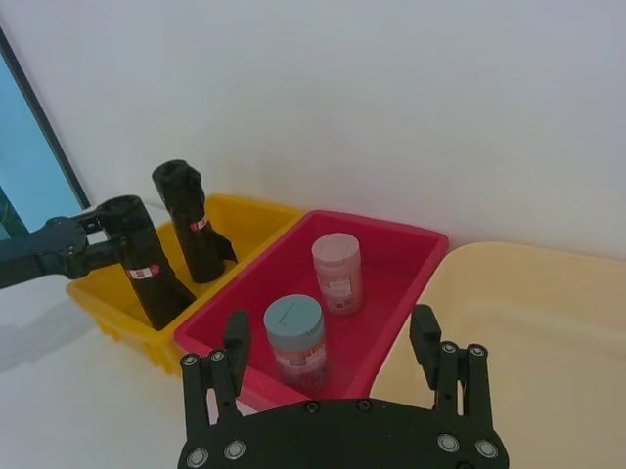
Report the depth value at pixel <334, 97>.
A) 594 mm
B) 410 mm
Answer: B
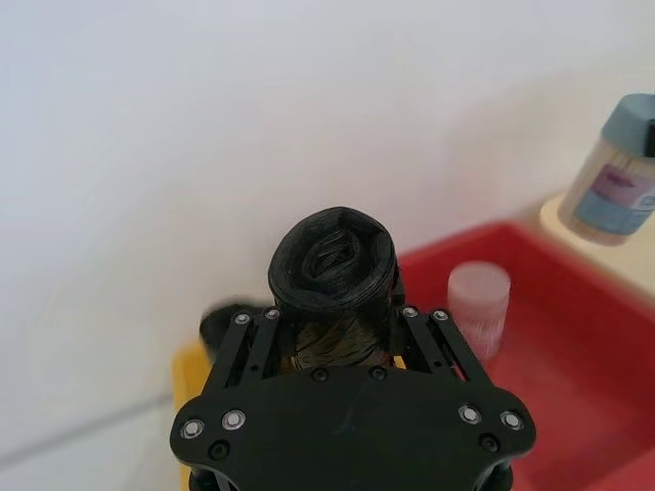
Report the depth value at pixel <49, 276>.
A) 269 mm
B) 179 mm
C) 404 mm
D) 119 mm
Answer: A
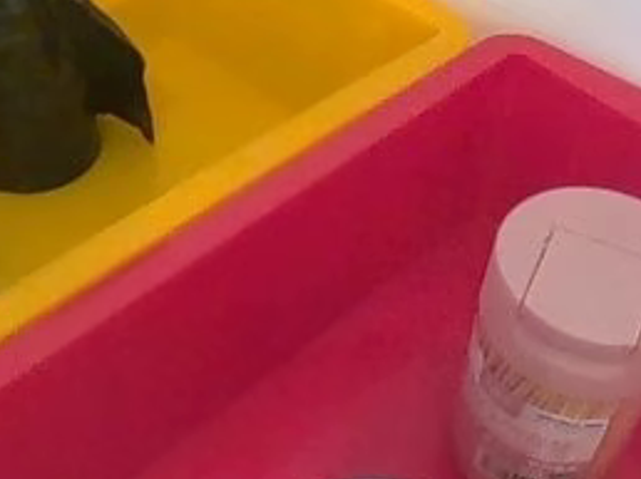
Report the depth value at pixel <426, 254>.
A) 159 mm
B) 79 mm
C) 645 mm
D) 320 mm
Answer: D
